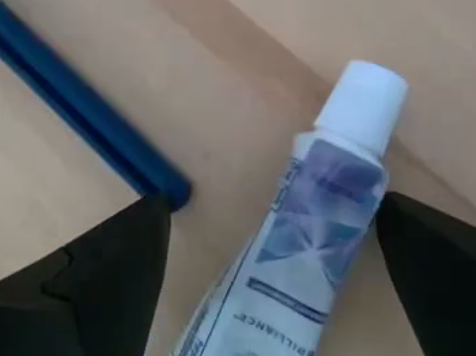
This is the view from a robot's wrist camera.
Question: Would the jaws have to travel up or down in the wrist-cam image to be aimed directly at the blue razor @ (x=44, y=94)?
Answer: up

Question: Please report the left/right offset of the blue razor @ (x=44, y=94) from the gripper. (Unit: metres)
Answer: left by 0.063 m

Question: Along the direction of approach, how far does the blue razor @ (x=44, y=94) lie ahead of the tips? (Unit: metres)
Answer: 0.021 m

